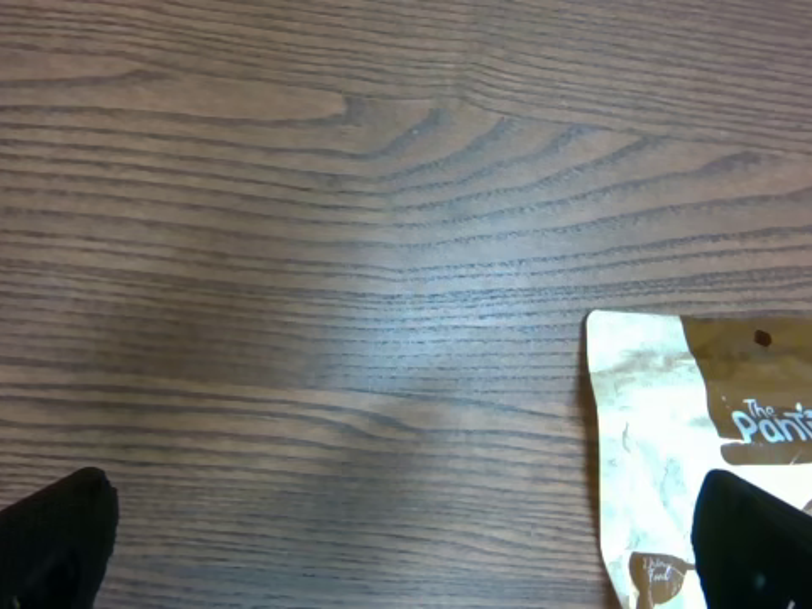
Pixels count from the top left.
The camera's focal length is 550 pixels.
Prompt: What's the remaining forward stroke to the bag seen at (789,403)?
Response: 5 inches

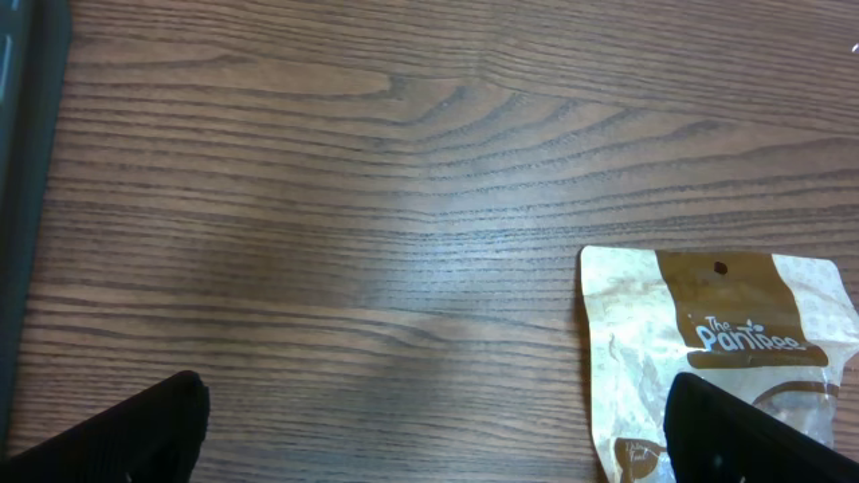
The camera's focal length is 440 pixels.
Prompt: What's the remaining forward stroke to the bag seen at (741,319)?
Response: 4 inches

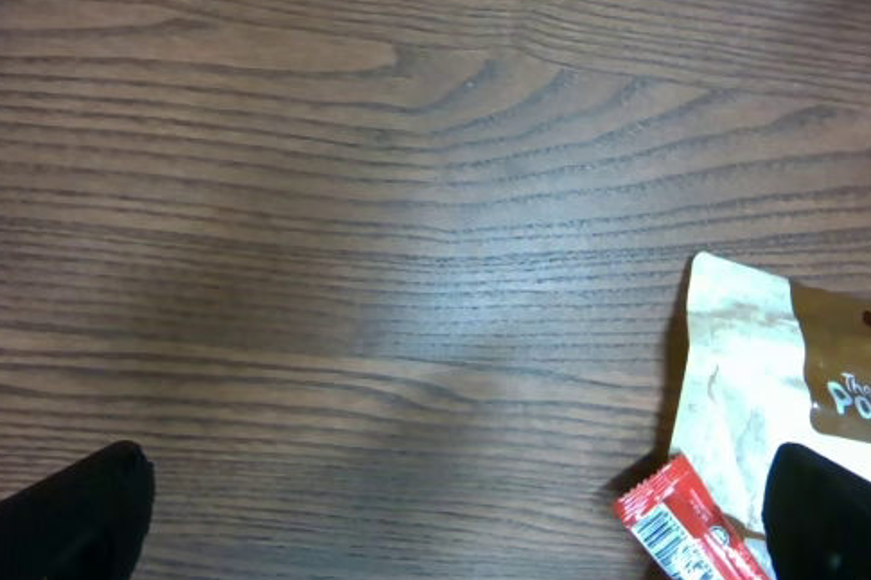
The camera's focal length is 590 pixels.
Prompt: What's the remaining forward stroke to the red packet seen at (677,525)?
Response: 3 inches

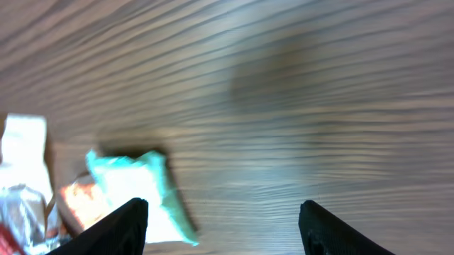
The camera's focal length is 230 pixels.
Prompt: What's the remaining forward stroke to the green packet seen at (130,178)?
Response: 4 inches

